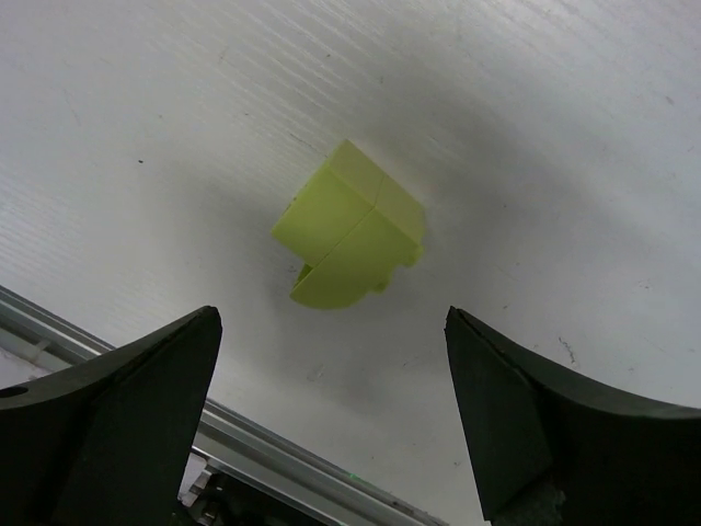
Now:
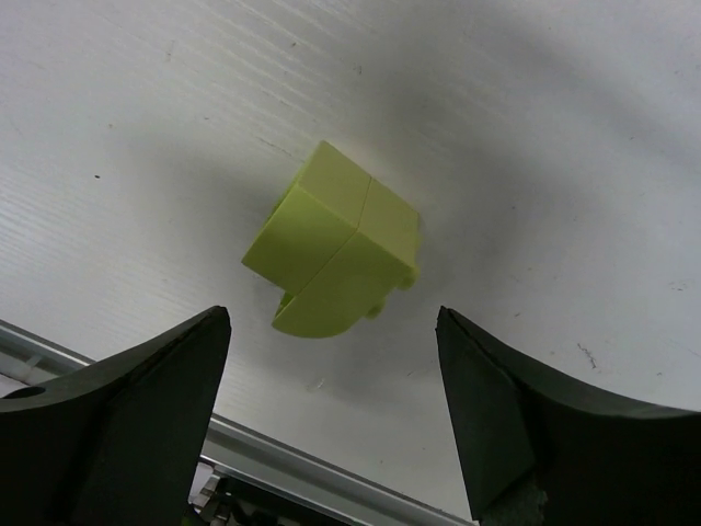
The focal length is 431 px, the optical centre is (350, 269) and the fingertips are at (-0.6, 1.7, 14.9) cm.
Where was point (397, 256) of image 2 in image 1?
[405, 233]
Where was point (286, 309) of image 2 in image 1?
[303, 281]
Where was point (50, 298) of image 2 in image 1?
[74, 279]
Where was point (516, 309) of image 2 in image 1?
[504, 301]
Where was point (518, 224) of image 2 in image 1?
[509, 221]
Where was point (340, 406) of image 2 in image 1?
[337, 396]
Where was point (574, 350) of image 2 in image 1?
[556, 343]
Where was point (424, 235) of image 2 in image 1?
[427, 227]
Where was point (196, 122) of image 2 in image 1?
[237, 117]
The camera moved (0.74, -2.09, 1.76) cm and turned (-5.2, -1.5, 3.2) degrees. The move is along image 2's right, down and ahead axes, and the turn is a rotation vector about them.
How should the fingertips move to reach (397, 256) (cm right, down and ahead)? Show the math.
Same point in image 1: (405, 233)
Lens distortion: small
Without the rotation = (405, 233) rotated by (5.2, 1.5, -3.2) degrees = (414, 190)
Parallax in y = 190 - 256 = -66 px
Pixels from centre = 190 - 269 = -79 px
Depth = (focal length * move down - pixels from centre * move ahead) / parallax = (431 * (-2.09) - (-79) * 1.76) / (-66) = (-900.79 - (-139.04)) / (-66) = -761.75 / (-66) = 11.5 cm
Right of the camera = (x - centre x) * depth / focal length = (397 - 350) * 11.5 / 431 = 1.3 cm
Down from the camera = (y - centre y) * depth / focal length = (256 - 269) * 11.5 / 431 = -0.3 cm
Offset = (right, down, depth) - fingertips = (1.3, -0.3, 11.5) - (-0.6, 1.7, 14.9) = (1.9, -2.0, -3.4) cm
Would the fingertips close on that exact spot? no
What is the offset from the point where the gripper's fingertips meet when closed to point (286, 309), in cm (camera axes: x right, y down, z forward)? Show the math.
Same point in image 1: (303, 281)
Lens distortion: small
Without the rotation = (303, 281) rotated by (5.2, 1.5, -3.2) degrees = (314, 244)
Parallax in y = 244 - 309 = -65 px
Pixels from centre = 244 - 269 = -25 px
Depth = (focal length * move down - pixels from centre * move ahead) / parallax = (431 * (-2.09) - (-25) * 1.76) / (-65) = (-900.79 - (-44)) / (-65) = -856.79 / (-65) = 13.2 cm
Right of the camera = (x - centre x) * depth / focal length = (286 - 350) * 13.2 / 431 = -2.0 cm
Down from the camera = (y - centre y) * depth / focal length = (309 - 269) * 13.2 / 431 = 1.2 cm
Offset = (right, down, depth) - fingertips = (-2.0, 1.2, 13.2) - (-0.6, 1.7, 14.9) = (-1.4, -0.5, -1.7) cm
Would the fingertips close on that exact spot? maybe
